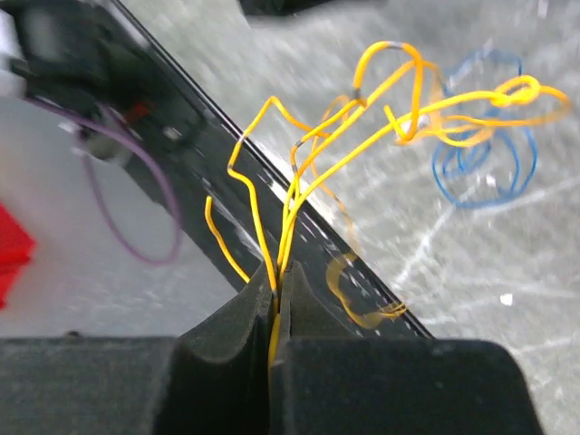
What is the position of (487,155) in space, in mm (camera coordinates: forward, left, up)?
(337, -171, 54)

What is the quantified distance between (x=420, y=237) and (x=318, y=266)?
0.104 metres

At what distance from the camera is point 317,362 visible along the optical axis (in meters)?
0.032

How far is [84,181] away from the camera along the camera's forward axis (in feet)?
1.589

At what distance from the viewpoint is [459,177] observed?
346 millimetres

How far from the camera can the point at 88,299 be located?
0.505 meters

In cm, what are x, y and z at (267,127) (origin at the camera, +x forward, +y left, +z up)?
(40.1, 2.3, 9.2)

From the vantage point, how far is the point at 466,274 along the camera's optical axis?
0.354m

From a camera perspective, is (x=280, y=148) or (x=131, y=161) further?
(x=131, y=161)

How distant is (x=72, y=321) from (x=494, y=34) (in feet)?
1.888

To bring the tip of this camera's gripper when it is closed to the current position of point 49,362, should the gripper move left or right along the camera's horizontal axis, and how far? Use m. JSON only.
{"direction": "left", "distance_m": 0.016}

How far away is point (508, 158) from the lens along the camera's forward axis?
0.331m

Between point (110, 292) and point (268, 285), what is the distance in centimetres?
44.5

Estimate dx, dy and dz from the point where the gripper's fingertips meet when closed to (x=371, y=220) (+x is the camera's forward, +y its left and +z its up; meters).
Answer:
(0.227, -0.081, 0.015)

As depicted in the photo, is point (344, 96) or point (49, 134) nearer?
point (344, 96)

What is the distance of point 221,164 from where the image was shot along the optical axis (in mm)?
422

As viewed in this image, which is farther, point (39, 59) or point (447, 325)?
point (447, 325)

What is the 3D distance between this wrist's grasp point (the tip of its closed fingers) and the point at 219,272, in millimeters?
298

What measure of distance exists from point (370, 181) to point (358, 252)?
7.0cm

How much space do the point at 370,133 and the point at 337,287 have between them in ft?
0.505

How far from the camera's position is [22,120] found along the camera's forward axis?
510 mm

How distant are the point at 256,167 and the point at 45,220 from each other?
308mm

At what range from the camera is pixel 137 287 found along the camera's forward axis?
476 mm

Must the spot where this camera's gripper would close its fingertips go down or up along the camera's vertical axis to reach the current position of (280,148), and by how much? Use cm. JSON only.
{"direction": "up", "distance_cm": 8.8}

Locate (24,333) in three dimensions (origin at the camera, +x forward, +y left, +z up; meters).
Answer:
(0.553, 0.372, -0.163)

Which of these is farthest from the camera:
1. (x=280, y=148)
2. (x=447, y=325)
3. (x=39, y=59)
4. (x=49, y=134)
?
(x=49, y=134)

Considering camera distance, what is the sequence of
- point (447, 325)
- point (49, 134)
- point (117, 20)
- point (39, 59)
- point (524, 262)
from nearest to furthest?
point (39, 59) < point (524, 262) < point (447, 325) < point (117, 20) < point (49, 134)
